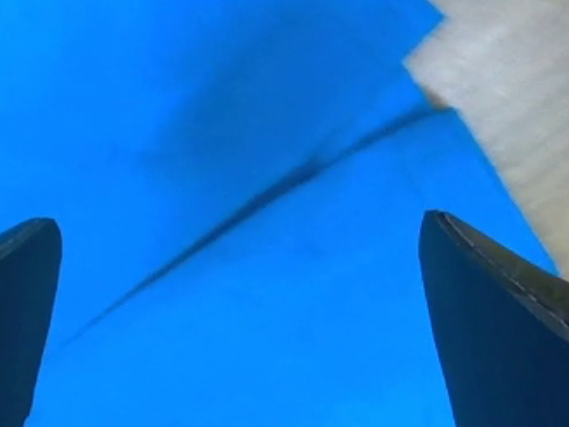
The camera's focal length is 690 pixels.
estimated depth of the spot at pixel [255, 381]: 23 centimetres
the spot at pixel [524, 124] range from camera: 20 centimetres
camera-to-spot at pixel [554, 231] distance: 22 centimetres
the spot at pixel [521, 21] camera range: 19 centimetres
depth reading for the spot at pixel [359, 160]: 20 centimetres
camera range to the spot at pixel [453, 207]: 21 centimetres
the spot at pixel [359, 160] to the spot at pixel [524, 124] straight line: 5 centimetres
